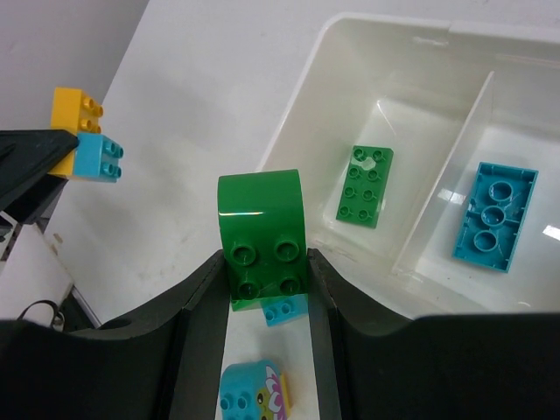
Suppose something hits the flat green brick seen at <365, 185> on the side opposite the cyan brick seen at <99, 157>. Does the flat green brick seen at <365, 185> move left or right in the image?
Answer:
left
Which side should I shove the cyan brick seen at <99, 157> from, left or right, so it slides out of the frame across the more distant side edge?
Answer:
left
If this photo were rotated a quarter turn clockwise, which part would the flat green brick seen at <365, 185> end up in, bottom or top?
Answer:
bottom
